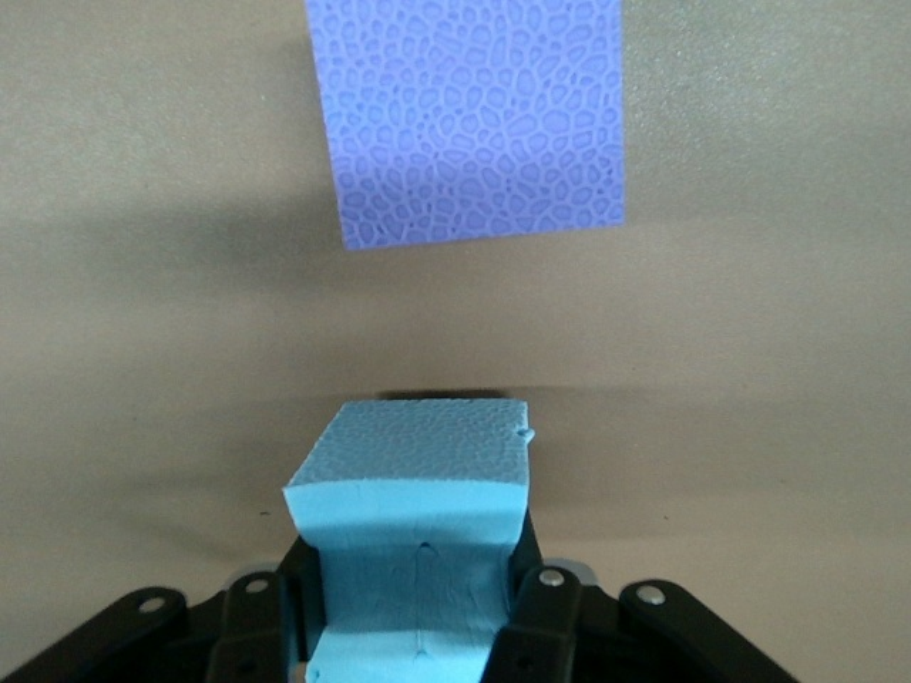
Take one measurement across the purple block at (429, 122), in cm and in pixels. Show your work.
True size ~ 5.6 cm
Edges: (325, 125), (623, 119)
Apparent size = sqrt((623 - 325)**2 + (125 - 119)**2) = 298 px
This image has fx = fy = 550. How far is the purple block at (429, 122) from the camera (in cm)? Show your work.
Depth = focal length * true size / apparent size = 550 * 5.6 / 298 = 10.3 cm
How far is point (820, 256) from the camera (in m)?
0.164
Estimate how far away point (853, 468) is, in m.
0.185
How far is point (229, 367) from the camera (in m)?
0.186
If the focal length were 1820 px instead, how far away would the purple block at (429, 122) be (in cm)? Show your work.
Depth = focal length * true size / apparent size = 1820 * 5.6 / 298 = 34.2 cm
